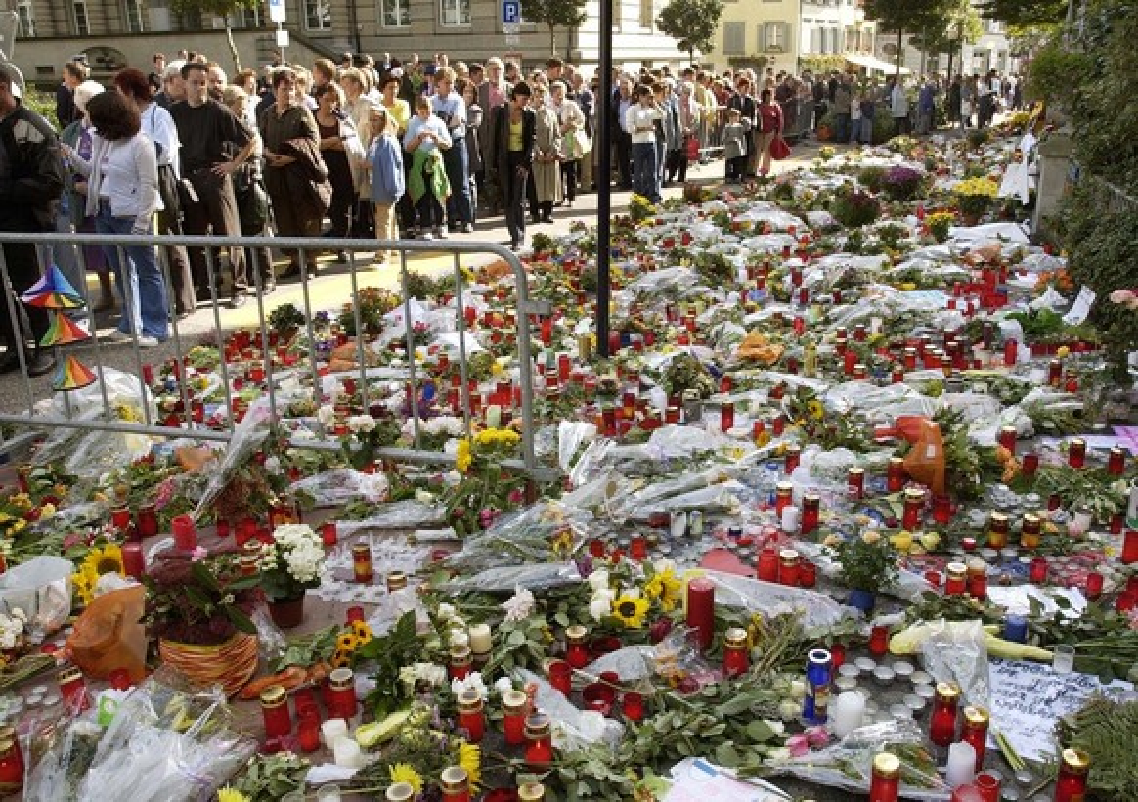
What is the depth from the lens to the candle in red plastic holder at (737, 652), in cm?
340.2
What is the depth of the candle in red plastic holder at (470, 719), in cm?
308.2
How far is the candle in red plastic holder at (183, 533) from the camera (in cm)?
411.7
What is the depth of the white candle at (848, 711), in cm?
307.5
